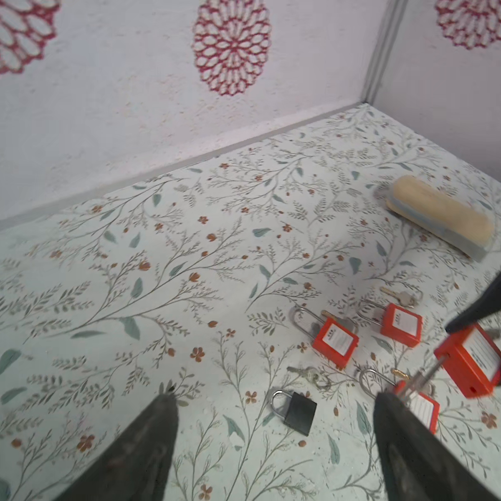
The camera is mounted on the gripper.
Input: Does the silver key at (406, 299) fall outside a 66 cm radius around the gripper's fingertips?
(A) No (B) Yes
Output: A
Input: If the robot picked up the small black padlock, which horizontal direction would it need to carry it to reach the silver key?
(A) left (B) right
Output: B
